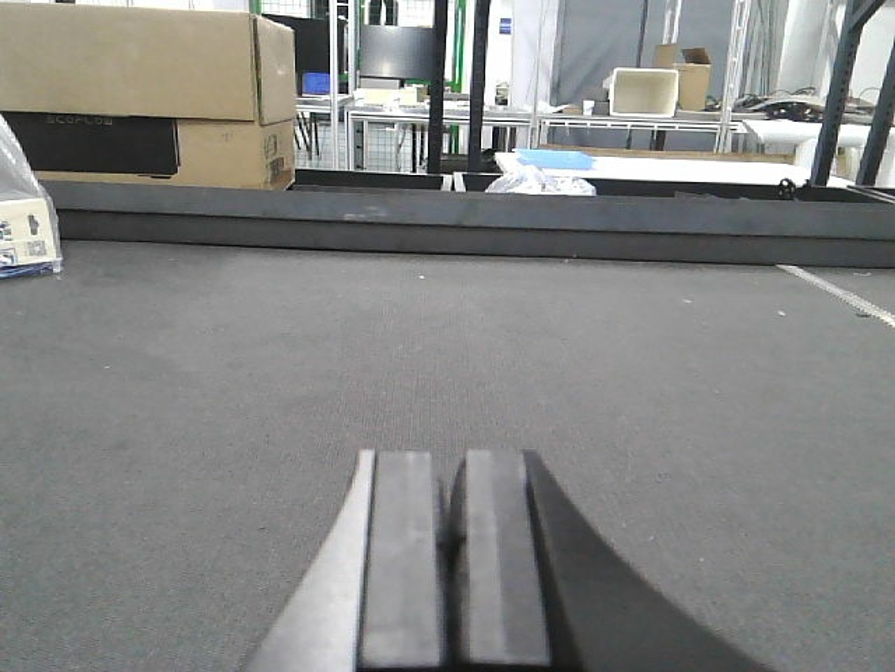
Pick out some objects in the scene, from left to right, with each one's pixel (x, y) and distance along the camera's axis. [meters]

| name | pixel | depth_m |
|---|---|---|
| brown cardboard box | [55, 58] | 0.849 |
| brown cardboard box | [211, 153] | 0.905 |

